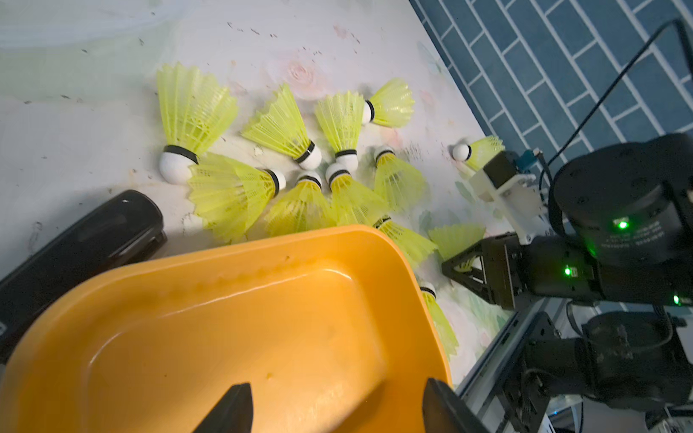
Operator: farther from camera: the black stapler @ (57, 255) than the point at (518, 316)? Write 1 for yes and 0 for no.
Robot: 0
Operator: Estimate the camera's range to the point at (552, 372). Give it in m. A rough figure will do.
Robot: about 0.36m
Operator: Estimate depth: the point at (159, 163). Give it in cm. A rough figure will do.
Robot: about 22cm
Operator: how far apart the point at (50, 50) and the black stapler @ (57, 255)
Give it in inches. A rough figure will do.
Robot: about 7in
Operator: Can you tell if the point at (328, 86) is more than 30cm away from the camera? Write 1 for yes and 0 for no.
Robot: 1
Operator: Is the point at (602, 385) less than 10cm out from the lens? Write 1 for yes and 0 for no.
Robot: 0
